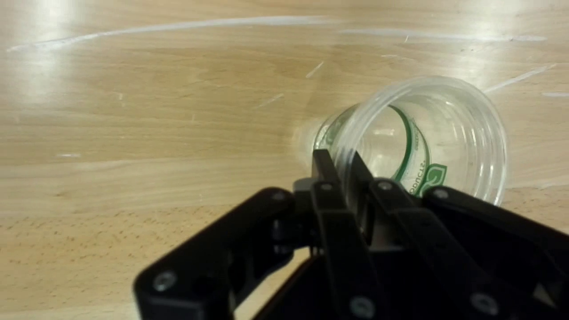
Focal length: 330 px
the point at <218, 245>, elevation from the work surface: 183 millimeters
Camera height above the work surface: 269 millimeters
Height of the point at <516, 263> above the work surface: 185 millimeters
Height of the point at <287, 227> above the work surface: 162 millimeters
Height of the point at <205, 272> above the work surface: 193 millimeters
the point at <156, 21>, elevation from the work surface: 0 millimeters
